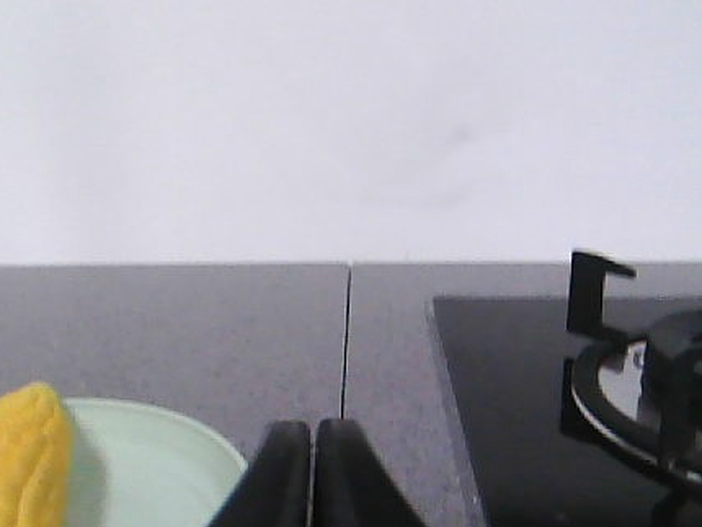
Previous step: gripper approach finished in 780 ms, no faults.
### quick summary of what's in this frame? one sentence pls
A wrist-cam view of a grey speckled counter with a yellow bumpy object on a pale green plate at left, a black cooktop-like panel with a dark-rimmed round item at right, and dark gripper fingers at the bottom.

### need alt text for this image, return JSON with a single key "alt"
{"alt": "Grey countertop with a yellow object on a pale green plate at left, a black panel with a round dark-rimmed item at right, and gripper fingertips in front"}

### How distant is the green plate at (162, 475) from point (0, 211)? Roughly is fine. Answer in a sentence.
The distance is about 16 inches.

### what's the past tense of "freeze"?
froze

### the green plate at (162, 475) further than 5.3 inches from cam
(yes/no)
Yes

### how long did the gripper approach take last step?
The gripper approach took 780 ms.

### Need depth of point (0, 211) from the camera. Roughly is fine. Answer in a sentence.
It's about 26 inches away.

